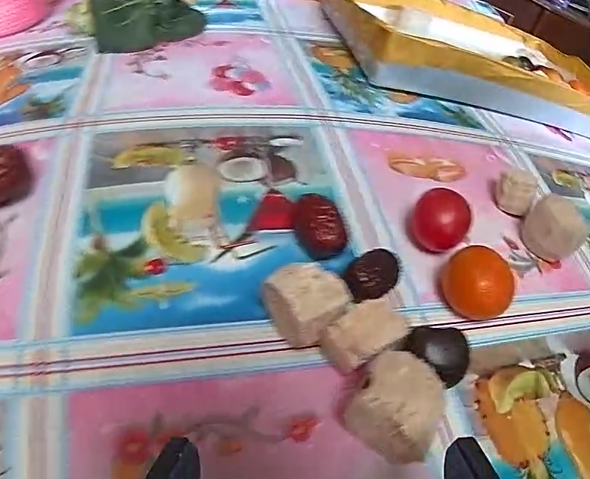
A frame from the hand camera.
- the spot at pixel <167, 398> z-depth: 5.7 inches.
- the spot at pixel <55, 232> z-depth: 7.3 inches.
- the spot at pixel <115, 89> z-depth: 10.7 inches.
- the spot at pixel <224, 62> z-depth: 12.4 inches.
